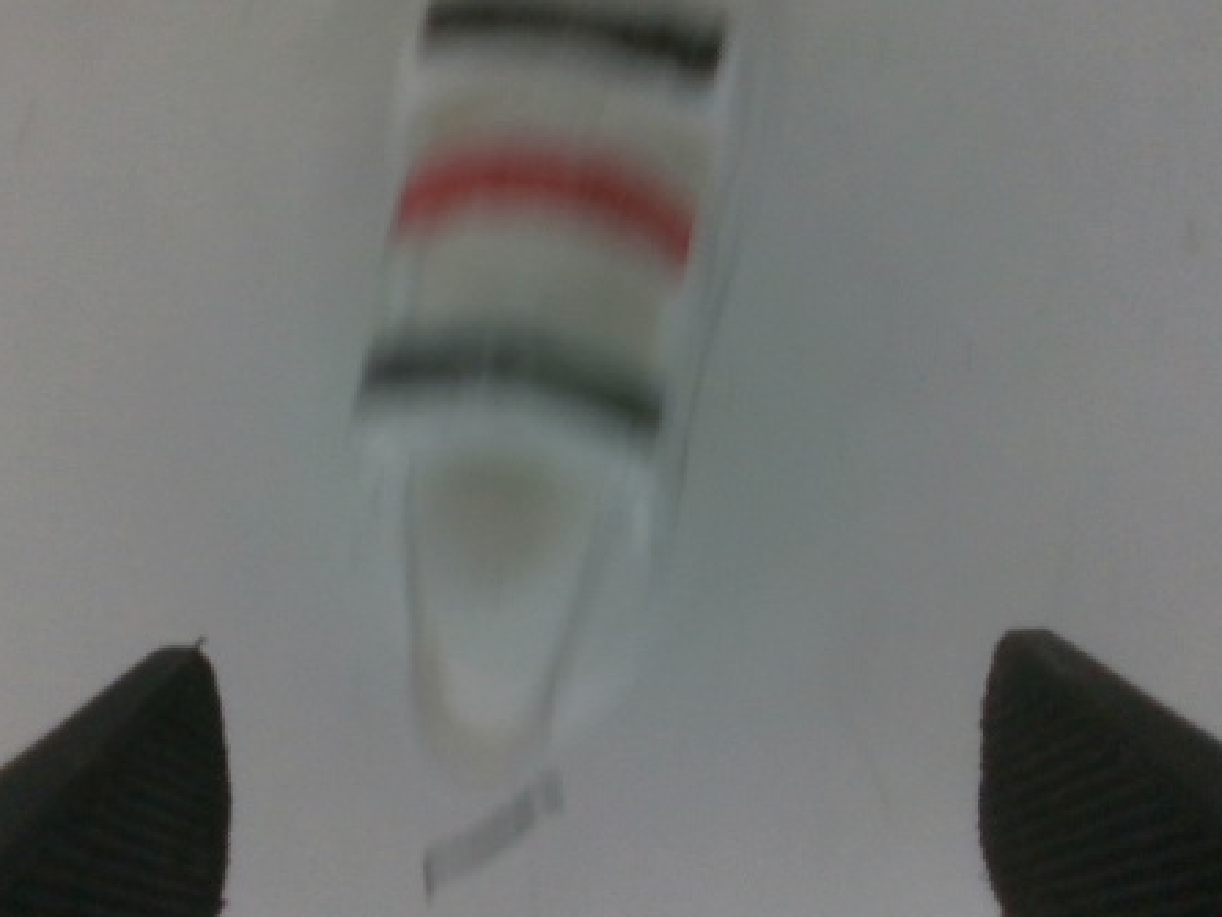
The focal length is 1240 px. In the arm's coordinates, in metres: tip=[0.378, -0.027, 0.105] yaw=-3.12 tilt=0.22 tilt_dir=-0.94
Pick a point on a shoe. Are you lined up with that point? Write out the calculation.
Shoe: pixel (534, 369)
Where the gripper would land: (656, 501)
Error right in the image ≈ -0.015 m
Error up in the image ≈ 0.024 m
Image right, in the arm's axes = (cos(yaw), sin(yaw)) = (cos(-3.12), sin(-3.12)) = (-1.000, -0.022)
Image up, in the arm's axes = (-sin(yaw), cos(yaw)) = (0.022, -1.000)
Move = error right × image right + error up × image up = -0.015 × (-1.000, -0.022) + 0.024 × (0.022, -1.000) = (0.016, -0.024) m
New position = tip + move = (0.378, -0.027) + (0.016, -0.024) = (0.394, -0.051) m
Length of the move = √(0.016² + (-0.024)²) = 0.029 m
Lined up (within 0.02 m)? 0.029 ≥ 0.02, so no
